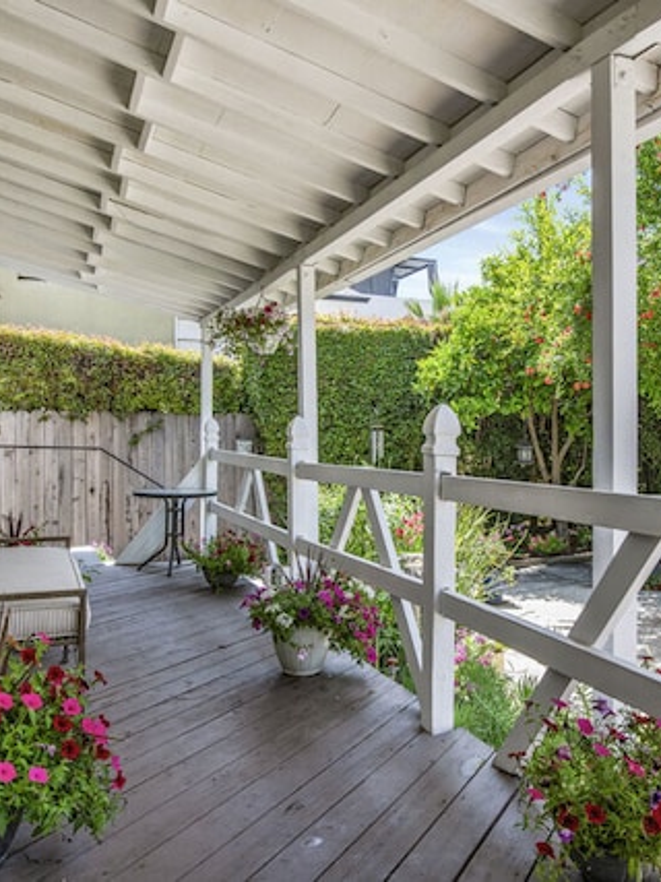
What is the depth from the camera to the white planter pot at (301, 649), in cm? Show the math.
Edges: (274, 650), (329, 650)
Real size parallel to the image plane ≈ 24.3 cm
Size in pixels = 329 − 274 = 55 px
Focal length ≈ 730 px
Depth = focal length × real size ÷ size in pixels = 730 × 24.3 ÷ 55 = 322.5 cm
